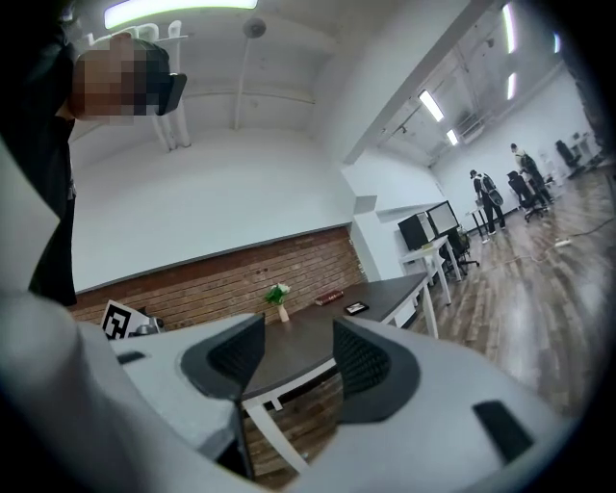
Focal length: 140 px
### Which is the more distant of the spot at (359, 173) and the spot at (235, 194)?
spot at (359, 173)

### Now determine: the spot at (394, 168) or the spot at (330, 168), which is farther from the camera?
spot at (394, 168)

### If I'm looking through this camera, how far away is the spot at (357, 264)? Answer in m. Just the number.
1.63

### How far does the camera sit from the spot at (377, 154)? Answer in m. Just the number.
2.62

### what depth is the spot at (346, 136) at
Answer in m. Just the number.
1.44

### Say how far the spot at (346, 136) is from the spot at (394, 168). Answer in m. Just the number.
2.02

